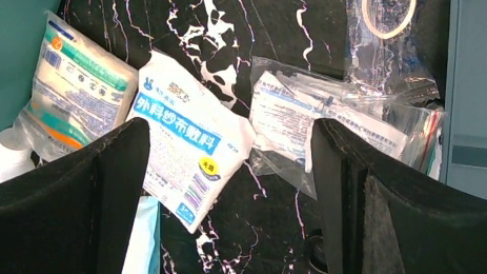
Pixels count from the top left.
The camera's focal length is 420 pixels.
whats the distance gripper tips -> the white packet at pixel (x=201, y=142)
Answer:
Something like 12.6 cm.
